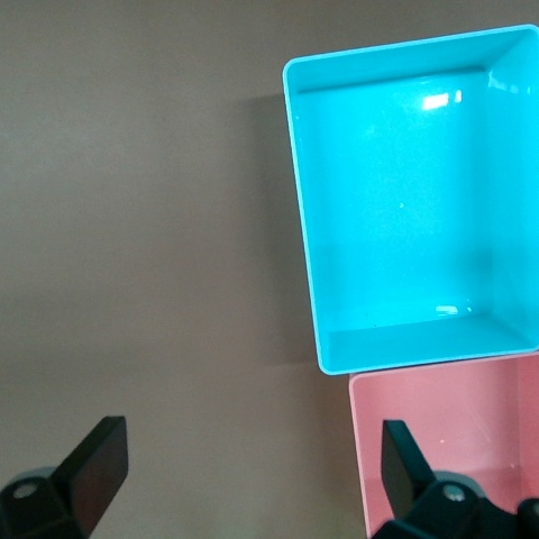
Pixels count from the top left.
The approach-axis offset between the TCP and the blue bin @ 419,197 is 37.7 cm.
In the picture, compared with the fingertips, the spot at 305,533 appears lower.
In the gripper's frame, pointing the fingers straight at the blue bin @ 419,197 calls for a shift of 17.5 cm right and 10.7 cm up.
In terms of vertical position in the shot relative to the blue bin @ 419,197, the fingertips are further down.
